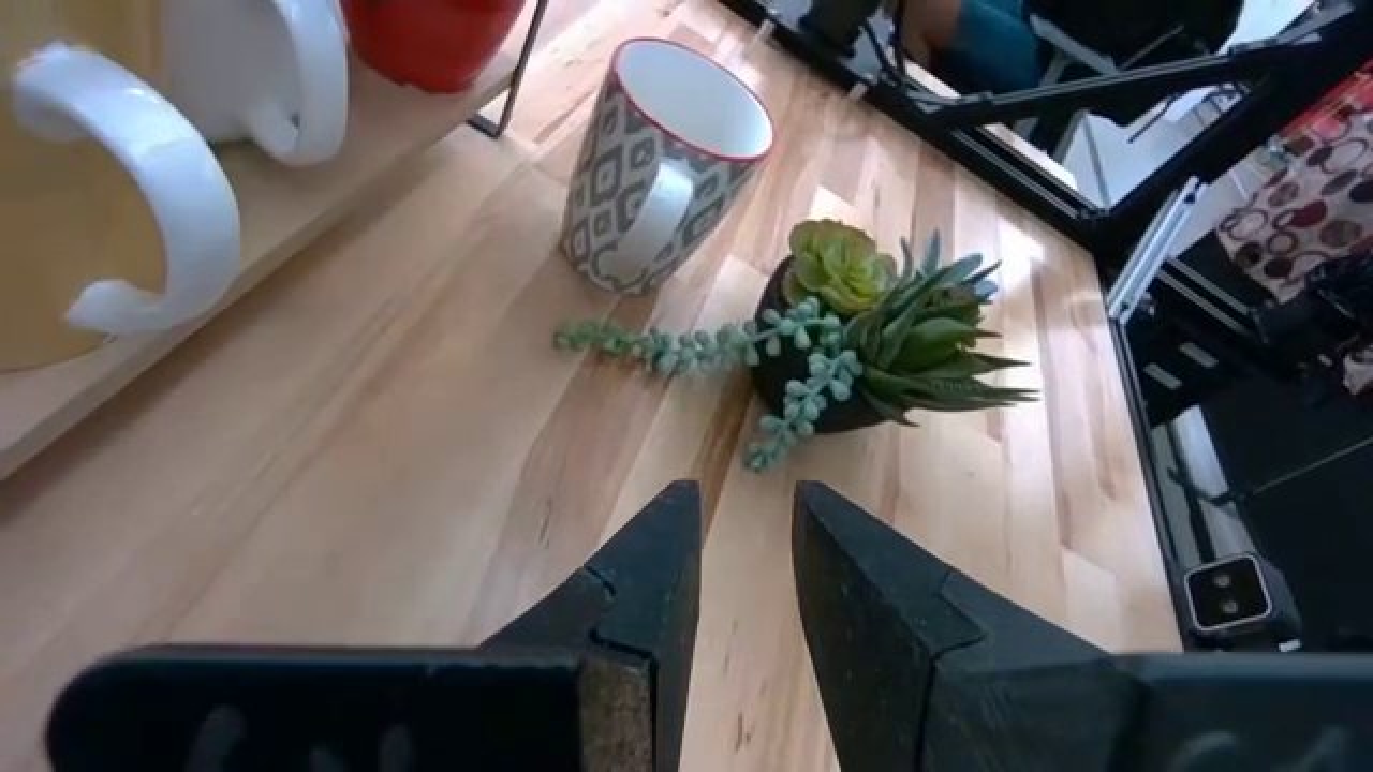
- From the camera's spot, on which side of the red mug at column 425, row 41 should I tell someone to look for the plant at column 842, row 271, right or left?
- right
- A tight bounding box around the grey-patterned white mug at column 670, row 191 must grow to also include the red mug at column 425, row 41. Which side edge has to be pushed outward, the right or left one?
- left
